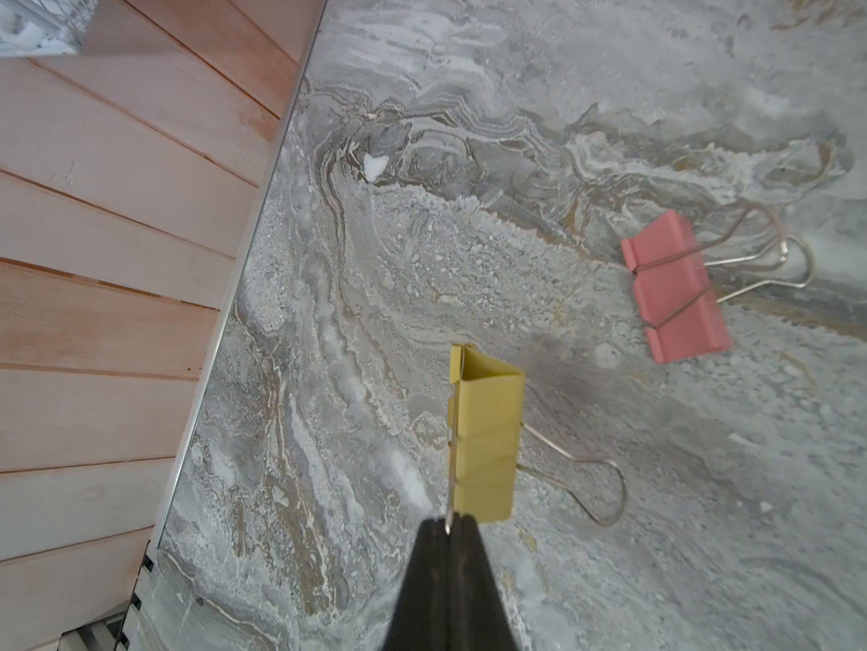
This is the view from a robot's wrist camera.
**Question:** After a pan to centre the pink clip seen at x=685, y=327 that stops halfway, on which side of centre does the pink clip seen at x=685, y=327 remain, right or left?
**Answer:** right

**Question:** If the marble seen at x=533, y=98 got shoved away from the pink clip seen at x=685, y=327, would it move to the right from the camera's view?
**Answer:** no

